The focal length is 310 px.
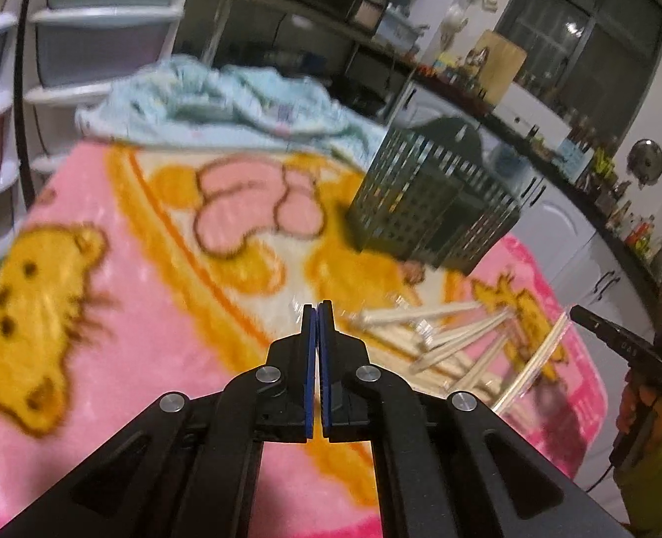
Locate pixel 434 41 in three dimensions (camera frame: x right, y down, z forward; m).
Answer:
(0.651, -1.337, 1.378)

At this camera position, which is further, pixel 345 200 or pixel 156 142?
pixel 345 200

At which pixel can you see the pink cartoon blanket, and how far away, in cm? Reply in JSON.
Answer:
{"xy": [139, 324], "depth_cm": 16.0}

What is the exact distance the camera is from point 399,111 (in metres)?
1.418

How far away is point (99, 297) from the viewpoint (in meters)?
0.154

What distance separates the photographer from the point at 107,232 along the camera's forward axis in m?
0.185

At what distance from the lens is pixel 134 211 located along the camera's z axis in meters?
0.211

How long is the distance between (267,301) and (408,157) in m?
0.167

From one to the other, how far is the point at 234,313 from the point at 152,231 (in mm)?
94

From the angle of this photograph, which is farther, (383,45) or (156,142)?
(383,45)

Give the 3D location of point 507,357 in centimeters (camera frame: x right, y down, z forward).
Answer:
(20.5, 10.5, 30.0)

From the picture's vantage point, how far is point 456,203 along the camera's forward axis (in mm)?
281

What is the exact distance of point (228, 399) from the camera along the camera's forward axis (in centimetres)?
7.0

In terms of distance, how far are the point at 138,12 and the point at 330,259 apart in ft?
1.844

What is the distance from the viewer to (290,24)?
3.113 feet

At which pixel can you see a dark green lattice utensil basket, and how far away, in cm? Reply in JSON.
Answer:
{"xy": [436, 205], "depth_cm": 28.0}

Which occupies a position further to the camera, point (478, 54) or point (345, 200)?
point (478, 54)

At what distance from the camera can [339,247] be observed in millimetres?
296

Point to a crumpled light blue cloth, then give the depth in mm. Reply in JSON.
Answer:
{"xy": [223, 101], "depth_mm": 338}

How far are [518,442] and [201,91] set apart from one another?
0.462 meters
